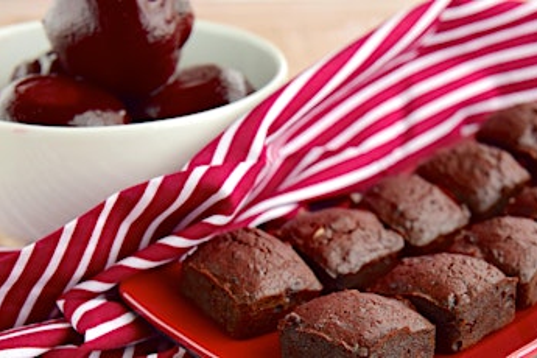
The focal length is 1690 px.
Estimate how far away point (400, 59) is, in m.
0.794
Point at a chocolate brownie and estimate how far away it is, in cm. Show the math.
Location: (246, 280)
Edges: (181, 277), (321, 287)
Size in the image = √((321 - 181)² + (287 - 277)²) = 140 px
Real size ≈ 5.3 cm
Distance from the camera = focal length × real size / size in the image = 1690 × 5.3 / 140 = 64.0 cm
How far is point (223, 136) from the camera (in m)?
0.687
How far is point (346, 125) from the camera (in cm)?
76.8
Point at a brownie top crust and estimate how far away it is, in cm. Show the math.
Location: (355, 316)
Edges: (287, 316), (431, 324)
Size in the image = √((431 - 287)² + (324 - 316)²) = 144 px
Real size ≈ 5.2 cm
Distance from the camera = focal length × real size / size in the image = 1690 × 5.2 / 144 = 61.0 cm
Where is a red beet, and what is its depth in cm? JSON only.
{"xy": [58, 103], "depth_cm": 67.4}
